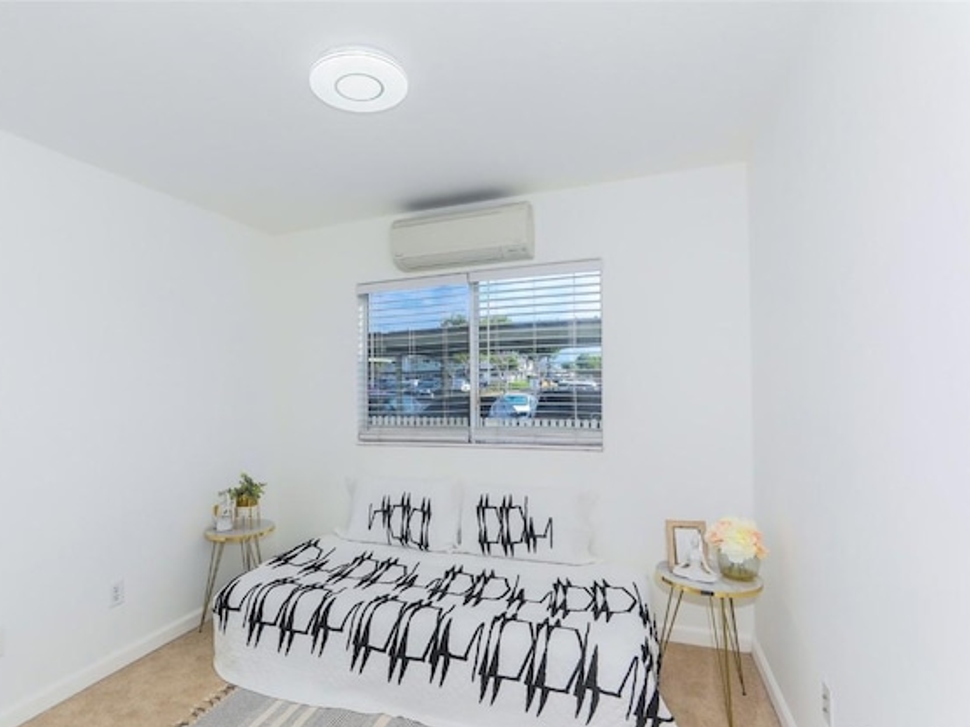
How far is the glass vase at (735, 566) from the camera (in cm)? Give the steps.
Opposite edges: (716, 561), (760, 567)
Actual size ≈ 18.8 cm
Apparent size = √((760 - 716)² + (567 - 561)²) = 44 px
Focal length ≈ 540 px
Distance from the camera = focal length × actual size / apparent size = 540 × 18.8 / 44 = 230.7 cm
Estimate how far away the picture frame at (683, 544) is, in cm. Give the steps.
Opposite edges: (672, 519), (672, 569)
Actual size ≈ 24.0 cm
Apparent size = 569 - 519 = 50 px
Distance from the camera = focal length × actual size / apparent size = 540 × 24.0 / 50 = 259.2 cm
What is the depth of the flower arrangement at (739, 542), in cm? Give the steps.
Opposite edges: (705, 539), (763, 539)
Actual size ≈ 24.0 cm
Apparent size = 763 - 705 = 58 px
Distance from the camera = focal length × actual size / apparent size = 540 × 24.0 / 58 = 223.4 cm
